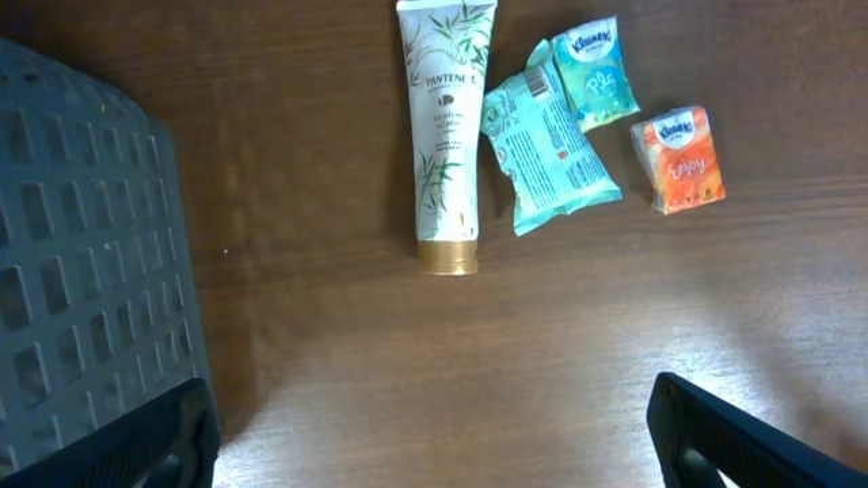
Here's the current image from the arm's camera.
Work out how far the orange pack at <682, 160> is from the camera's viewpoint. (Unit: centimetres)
Looks like 33.8 cm.

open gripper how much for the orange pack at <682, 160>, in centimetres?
It measures about 5.4 cm.

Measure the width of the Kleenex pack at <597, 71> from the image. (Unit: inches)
Maybe 1.8 in.

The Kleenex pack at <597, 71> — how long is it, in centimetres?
Roughly 7.2 cm at its longest.

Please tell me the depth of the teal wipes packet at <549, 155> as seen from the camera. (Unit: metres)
Somewhere near 0.326 m.

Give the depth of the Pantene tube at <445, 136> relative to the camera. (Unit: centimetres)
Estimated at 32.1 cm.

